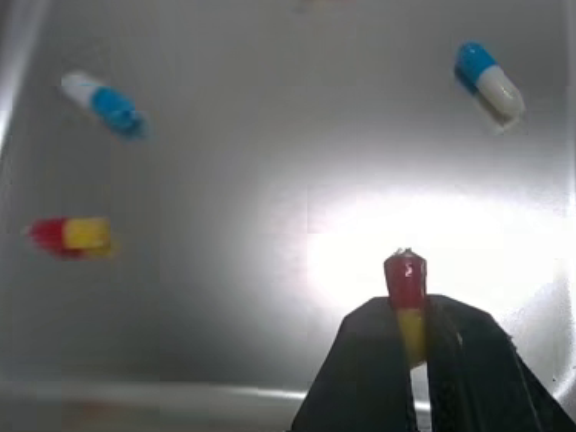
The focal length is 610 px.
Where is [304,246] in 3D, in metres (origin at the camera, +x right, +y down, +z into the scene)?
(0.005, 0.008, 0.160)

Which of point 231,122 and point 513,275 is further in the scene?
point 231,122

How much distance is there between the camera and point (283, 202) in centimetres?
16.6

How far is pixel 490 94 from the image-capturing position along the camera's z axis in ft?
0.534

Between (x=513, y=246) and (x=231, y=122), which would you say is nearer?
(x=513, y=246)

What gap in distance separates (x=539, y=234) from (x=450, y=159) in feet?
0.104

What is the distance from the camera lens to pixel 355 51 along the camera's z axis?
0.182m

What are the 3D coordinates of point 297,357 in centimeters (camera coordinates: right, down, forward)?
(0.3, 3.5, 14.9)

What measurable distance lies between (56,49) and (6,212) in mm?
53

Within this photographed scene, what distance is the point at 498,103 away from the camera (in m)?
0.163

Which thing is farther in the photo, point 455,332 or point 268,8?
point 268,8

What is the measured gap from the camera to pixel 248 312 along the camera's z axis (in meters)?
0.156

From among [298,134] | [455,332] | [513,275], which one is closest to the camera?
[455,332]

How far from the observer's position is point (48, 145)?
0.183 metres

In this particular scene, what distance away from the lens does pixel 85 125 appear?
18.4cm

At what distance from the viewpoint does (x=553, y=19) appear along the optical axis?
0.173 meters

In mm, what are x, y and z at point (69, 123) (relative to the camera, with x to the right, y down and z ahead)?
(-62, -26, 185)

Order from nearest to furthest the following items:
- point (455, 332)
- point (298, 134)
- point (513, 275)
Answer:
point (455, 332) < point (513, 275) < point (298, 134)

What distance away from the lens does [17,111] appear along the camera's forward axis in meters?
0.189

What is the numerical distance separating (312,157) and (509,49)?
6.6 centimetres

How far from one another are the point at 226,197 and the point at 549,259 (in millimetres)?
87

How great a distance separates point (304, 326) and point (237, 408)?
0.026m
